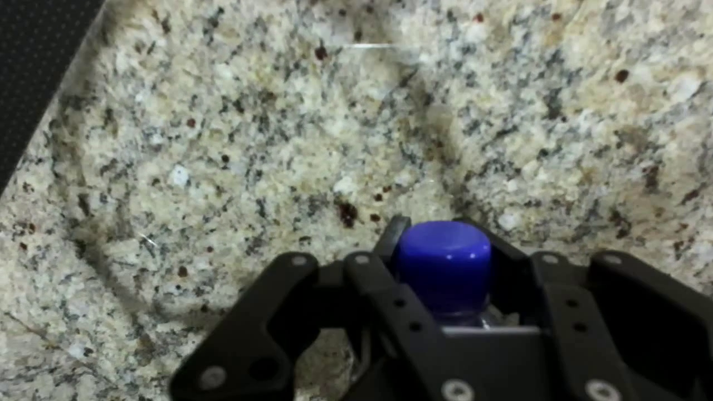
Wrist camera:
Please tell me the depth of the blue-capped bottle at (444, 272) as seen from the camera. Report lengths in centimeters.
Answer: 12.4 centimeters
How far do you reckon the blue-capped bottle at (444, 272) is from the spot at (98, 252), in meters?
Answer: 0.163 meters
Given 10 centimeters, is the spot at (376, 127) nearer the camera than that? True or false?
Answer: False
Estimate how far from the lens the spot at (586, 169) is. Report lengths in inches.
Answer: 6.5 inches
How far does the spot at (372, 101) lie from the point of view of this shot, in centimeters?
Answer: 16.4 centimeters
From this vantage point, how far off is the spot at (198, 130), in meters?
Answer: 0.172 meters
